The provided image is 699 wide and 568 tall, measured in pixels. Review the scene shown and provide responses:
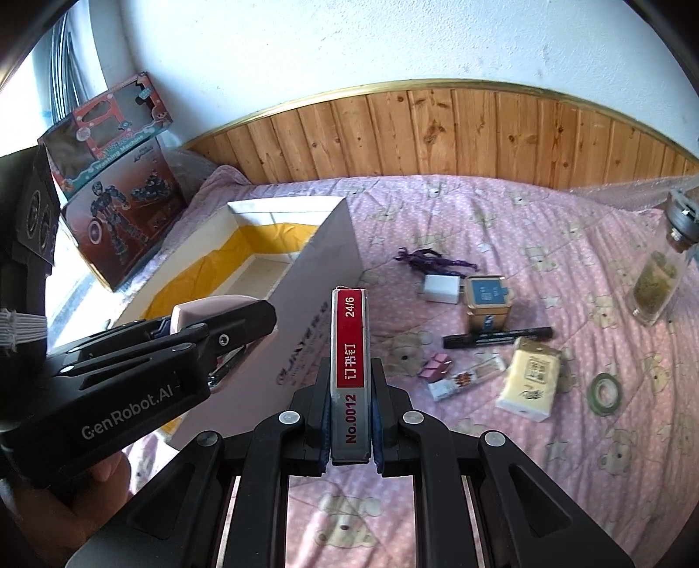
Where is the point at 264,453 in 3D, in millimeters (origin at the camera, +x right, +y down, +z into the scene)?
(-23, 43, 62)

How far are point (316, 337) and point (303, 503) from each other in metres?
0.179

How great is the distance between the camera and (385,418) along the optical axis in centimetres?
8.0

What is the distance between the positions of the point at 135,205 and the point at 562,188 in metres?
1.199

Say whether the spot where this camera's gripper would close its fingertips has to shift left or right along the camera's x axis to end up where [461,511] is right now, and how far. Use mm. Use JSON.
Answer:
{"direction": "right", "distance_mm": 24}

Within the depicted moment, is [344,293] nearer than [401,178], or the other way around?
[344,293]

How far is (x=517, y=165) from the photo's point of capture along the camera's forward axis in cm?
45.0

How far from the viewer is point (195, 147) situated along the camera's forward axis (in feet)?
2.381

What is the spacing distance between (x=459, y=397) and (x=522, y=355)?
0.076 meters

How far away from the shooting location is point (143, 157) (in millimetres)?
613

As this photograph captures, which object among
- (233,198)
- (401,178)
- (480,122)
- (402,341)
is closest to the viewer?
(402,341)

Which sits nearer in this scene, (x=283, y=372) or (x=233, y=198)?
(x=283, y=372)

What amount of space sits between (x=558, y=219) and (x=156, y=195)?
1.130m

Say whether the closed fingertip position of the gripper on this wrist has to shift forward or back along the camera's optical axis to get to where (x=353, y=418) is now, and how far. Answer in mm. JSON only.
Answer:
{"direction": "back", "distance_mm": 41}

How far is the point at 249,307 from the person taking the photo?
0.422 ft

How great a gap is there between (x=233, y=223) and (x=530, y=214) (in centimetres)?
53.5

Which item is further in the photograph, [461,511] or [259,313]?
[259,313]

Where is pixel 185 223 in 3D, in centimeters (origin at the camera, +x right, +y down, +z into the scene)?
(-49.4, -21.9, 68.5)

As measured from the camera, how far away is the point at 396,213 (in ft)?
1.575

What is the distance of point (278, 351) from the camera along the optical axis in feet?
0.773

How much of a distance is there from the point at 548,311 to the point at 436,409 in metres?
0.190

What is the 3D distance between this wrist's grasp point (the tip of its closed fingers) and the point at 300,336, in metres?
0.143

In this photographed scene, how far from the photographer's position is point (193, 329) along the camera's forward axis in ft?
0.308

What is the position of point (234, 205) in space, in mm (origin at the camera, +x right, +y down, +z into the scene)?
(-186, -148, 393)

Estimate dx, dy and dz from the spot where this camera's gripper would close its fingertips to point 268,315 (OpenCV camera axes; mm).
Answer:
(-44, -26, 8)

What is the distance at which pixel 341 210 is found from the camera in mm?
305

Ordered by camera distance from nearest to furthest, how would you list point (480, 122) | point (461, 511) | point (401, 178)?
1. point (461, 511)
2. point (480, 122)
3. point (401, 178)
